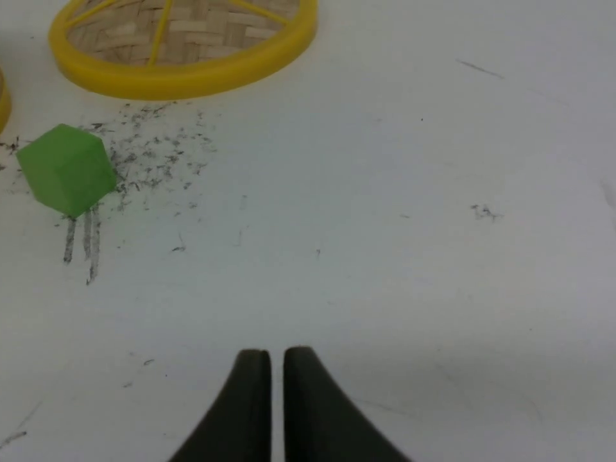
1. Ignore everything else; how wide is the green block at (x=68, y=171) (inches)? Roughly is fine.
2 inches
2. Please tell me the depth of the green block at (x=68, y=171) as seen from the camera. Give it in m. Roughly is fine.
It's about 0.31 metres away.
